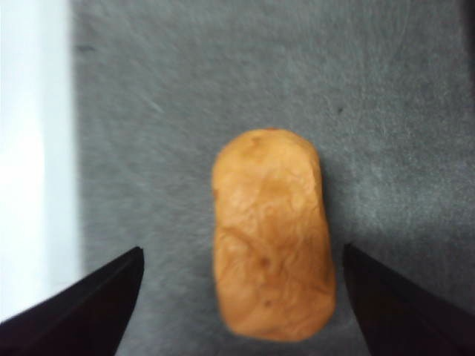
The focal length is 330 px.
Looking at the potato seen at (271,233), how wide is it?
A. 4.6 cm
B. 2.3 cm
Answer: A
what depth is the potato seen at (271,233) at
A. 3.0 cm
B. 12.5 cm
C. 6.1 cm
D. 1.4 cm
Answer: B
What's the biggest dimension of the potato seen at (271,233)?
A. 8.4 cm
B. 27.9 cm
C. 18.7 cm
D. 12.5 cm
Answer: A
